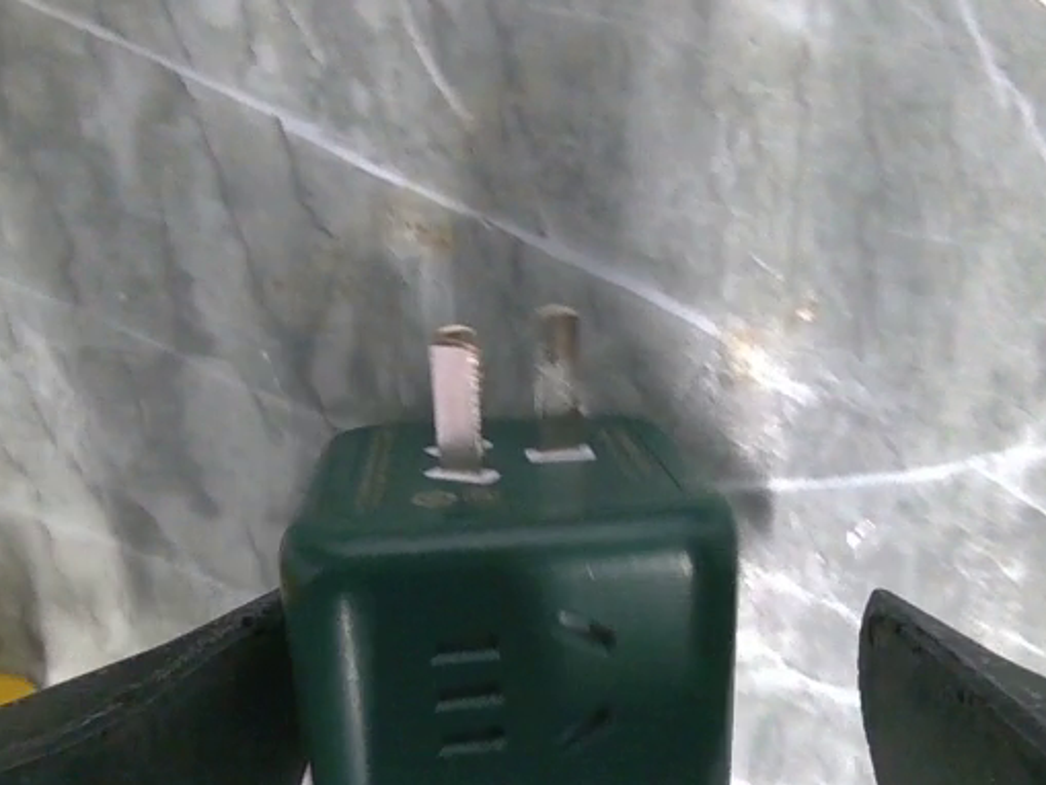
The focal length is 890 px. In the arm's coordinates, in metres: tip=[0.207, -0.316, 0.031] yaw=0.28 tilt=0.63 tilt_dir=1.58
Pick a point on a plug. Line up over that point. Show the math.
Plug: at (506, 658)
Where the gripper would land: (594, 602)
Gap right in the image ≈ -0.017 m
Gap up in the image ≈ 0.010 m (as if seen from straight overhead; perspective puts the point's pixel below the landing spot)
Image right, in the arm's axes = (cos(yaw), sin(yaw)) = (cos(0.28), sin(0.28)) = (0.961, 0.276)
Image up, in the arm's axes = (-sin(yaw), cos(yaw)) = (-0.276, 0.961)
Move = gap right × image right + gap up × image up = -0.017 × (0.961, 0.276) + 0.010 × (-0.276, 0.961) = (-0.019, 0.005) m
Target = tip + move = (0.207, -0.316) + (-0.019, 0.005) = (0.188, -0.311) m
Length of the move = √((-0.019)² + 0.005²) = 0.01965 m
Lined up to begin with (within 0.02 m)? 0.01965 < 0.02, so yes
